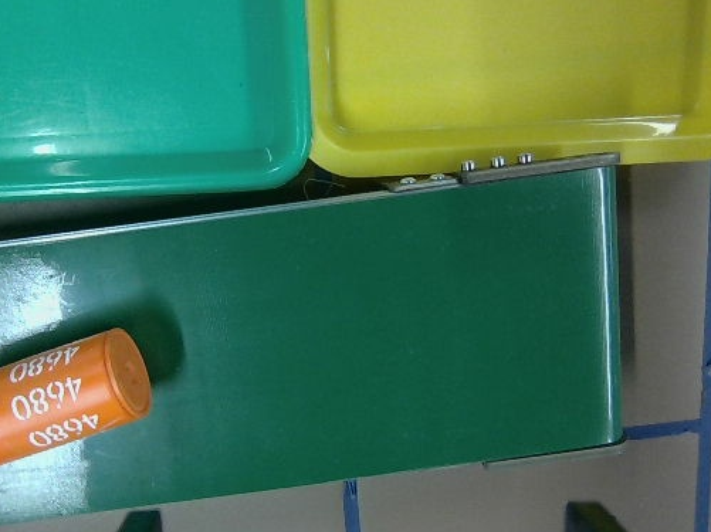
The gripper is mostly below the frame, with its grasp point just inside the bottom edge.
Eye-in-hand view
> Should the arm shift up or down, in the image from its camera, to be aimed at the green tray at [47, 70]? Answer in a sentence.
To face the green tray at [47, 70] head-on, the arm should shift in its camera frame up.
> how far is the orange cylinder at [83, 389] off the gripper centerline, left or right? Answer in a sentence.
Centering the tool tip on the orange cylinder at [83, 389] calls for a sideways translation of 119 mm left.
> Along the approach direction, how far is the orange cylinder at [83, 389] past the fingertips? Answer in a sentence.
The fingertips would draw level with the orange cylinder at [83, 389] after a forward move of 148 mm.
